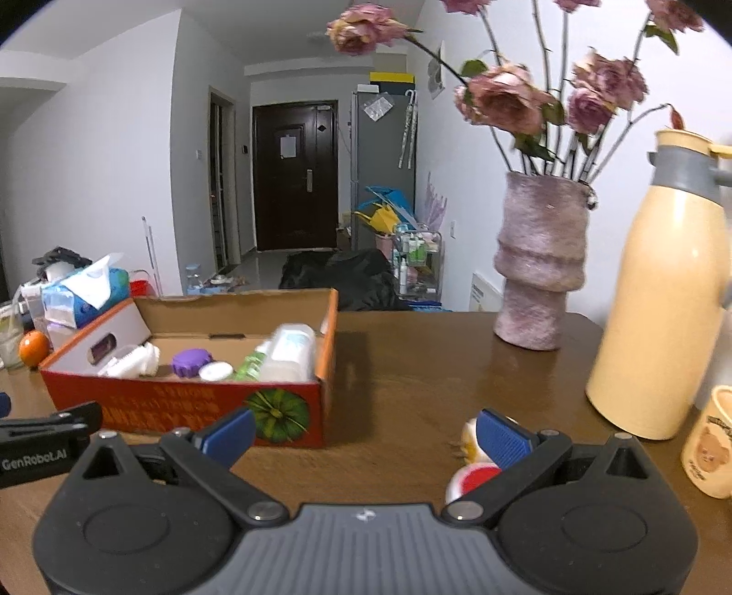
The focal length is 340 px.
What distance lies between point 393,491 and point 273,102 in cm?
491.4

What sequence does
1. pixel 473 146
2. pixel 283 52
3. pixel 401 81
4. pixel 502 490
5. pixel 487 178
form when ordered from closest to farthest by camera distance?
pixel 502 490 → pixel 487 178 → pixel 473 146 → pixel 401 81 → pixel 283 52

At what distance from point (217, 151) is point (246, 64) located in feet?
5.026

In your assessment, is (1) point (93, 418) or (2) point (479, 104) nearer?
(1) point (93, 418)

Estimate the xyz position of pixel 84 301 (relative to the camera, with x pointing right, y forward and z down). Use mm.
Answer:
(-407, 363, -41)

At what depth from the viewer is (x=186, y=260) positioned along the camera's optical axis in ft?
8.684

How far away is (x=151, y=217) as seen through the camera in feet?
7.468

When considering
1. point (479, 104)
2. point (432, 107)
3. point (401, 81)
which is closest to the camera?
point (479, 104)

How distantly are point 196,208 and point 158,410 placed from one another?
3.130 metres

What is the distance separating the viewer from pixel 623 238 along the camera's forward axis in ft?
1.746

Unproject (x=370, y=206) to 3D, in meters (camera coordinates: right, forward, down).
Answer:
(0.028, 2.612, -0.997)

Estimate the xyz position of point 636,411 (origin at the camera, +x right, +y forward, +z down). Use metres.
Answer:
(0.276, 0.261, 0.083)

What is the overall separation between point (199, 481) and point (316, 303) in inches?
16.09

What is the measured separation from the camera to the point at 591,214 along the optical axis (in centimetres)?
63.0

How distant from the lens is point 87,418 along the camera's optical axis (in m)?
0.148

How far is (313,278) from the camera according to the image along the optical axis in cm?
150.4

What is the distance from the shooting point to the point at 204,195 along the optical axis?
2921mm

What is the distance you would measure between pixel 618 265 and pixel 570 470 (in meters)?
0.688

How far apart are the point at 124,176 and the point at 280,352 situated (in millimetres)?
2941

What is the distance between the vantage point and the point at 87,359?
32.2cm

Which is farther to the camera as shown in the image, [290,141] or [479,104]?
[290,141]

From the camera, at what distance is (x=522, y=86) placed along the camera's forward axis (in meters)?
0.211
